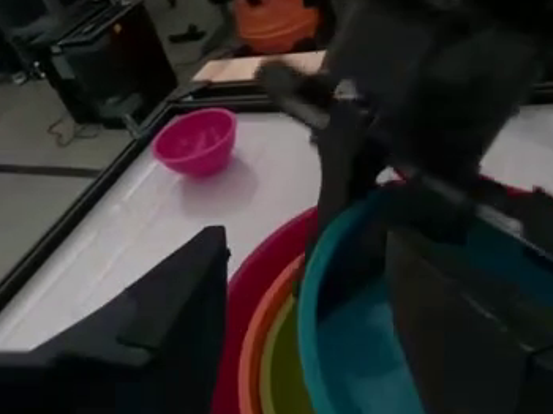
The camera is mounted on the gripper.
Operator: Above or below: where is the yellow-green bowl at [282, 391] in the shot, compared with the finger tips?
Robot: The yellow-green bowl at [282, 391] appears below the finger tips in the shot.
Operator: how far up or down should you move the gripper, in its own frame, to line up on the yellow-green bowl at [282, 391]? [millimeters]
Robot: Move 176 mm down.
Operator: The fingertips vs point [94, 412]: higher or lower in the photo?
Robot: The fingertips are higher in the photo.
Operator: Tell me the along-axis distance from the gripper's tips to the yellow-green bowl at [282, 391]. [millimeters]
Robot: It's 145 mm.
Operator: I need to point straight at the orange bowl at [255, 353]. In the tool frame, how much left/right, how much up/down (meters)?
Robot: Move 0.021 m to the left and 0.167 m down.
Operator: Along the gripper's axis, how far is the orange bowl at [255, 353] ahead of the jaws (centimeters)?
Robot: Approximately 16.7 cm.
